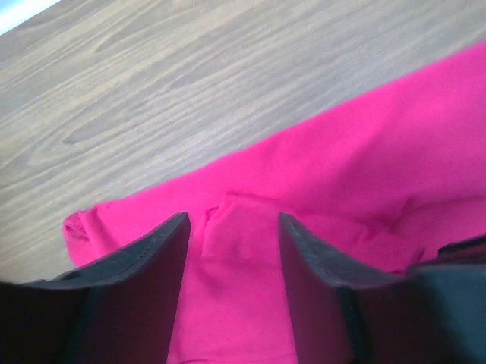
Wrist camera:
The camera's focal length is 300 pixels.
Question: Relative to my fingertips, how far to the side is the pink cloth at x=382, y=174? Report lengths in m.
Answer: 0.11 m right

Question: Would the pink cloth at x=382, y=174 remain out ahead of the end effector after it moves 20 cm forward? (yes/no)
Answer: no

